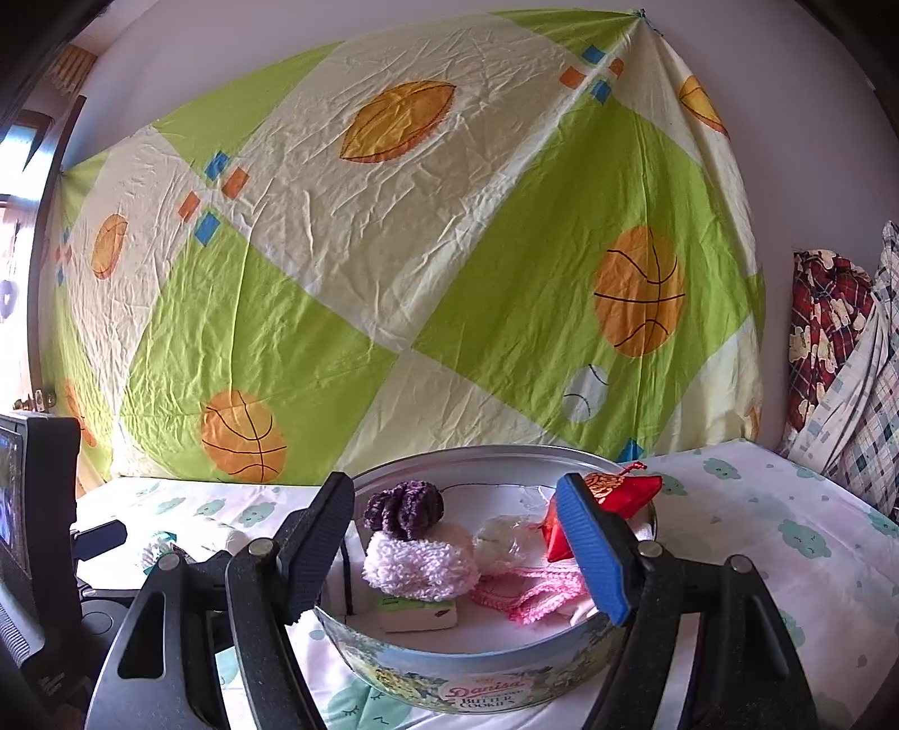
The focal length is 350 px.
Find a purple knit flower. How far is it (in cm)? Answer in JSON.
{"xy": [404, 510], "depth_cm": 21.3}
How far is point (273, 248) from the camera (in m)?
0.356
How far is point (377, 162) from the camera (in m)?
0.338
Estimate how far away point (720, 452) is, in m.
0.373
